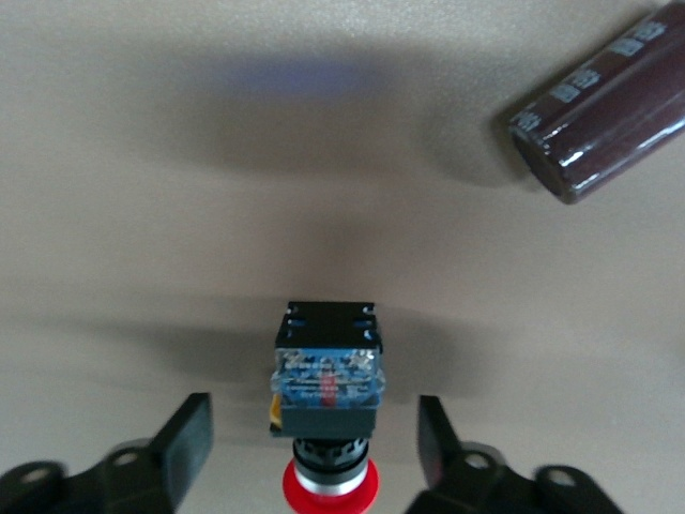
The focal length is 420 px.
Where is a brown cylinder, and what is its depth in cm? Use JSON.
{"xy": [599, 119], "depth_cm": 10.1}
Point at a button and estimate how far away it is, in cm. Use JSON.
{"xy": [326, 390], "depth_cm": 13.5}
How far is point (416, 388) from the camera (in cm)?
17.0
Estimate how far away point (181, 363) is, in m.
0.166
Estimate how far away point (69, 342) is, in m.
0.162
